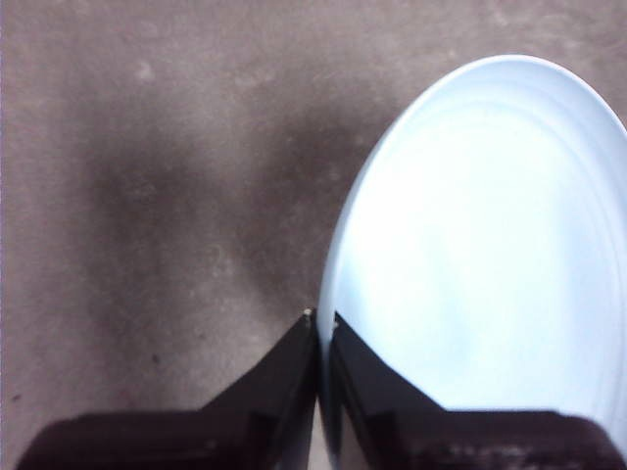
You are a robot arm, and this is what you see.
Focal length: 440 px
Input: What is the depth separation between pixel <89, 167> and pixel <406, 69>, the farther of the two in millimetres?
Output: 85
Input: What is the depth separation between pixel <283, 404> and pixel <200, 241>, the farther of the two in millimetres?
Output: 209
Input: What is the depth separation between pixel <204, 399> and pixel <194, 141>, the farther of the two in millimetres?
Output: 44
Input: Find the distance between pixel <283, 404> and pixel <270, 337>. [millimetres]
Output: 207
